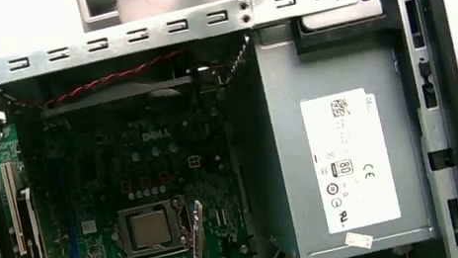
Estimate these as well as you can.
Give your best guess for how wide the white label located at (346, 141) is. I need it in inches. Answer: 1.7 in.
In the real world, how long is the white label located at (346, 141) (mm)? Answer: 78 mm.
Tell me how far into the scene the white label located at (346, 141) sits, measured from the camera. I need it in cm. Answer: 22.4 cm.
